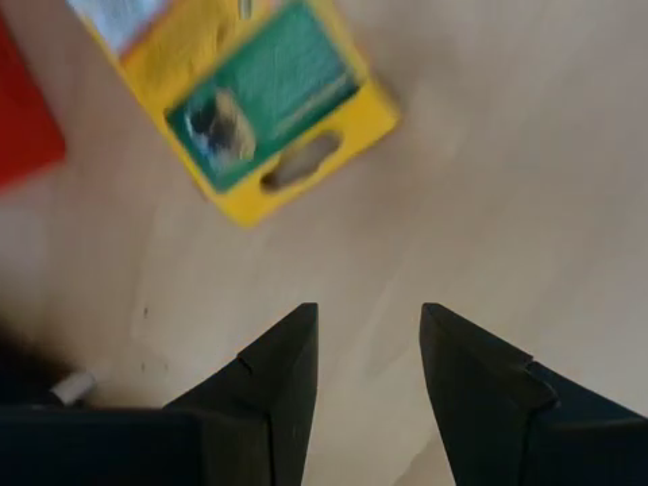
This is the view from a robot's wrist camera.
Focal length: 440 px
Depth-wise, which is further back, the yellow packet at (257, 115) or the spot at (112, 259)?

The spot at (112, 259)

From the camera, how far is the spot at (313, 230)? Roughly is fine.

6 in

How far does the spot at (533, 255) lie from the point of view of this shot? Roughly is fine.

5 in

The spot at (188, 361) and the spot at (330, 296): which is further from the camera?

The spot at (188, 361)

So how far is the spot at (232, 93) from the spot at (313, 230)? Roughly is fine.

2 in

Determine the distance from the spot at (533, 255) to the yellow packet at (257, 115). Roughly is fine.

4 in

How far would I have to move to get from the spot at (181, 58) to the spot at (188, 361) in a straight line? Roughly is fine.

5 in

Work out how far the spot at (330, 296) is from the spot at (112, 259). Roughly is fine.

4 in

